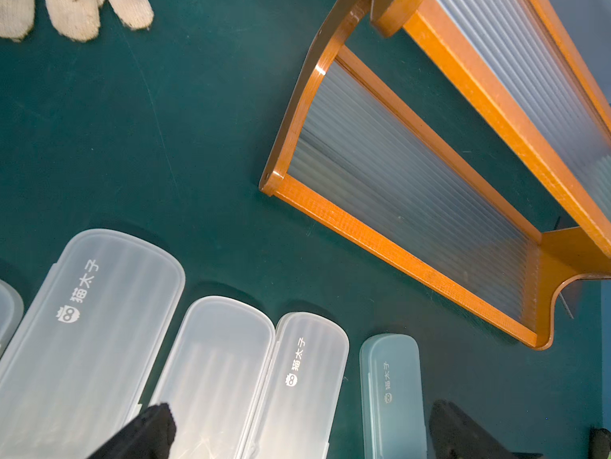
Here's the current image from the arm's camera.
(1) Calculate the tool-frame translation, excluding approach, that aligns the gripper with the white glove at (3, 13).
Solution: left by 19.0 centimetres / up by 13.9 centimetres
